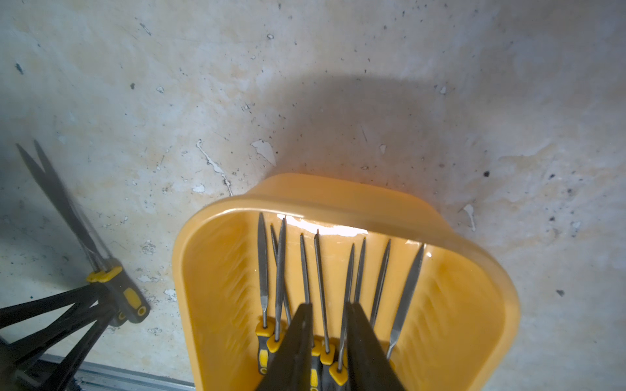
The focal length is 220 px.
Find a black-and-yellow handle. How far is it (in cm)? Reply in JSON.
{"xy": [131, 302], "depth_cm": 21.8}
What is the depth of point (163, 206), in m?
0.182
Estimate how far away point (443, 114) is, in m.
0.128
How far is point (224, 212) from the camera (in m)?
0.092
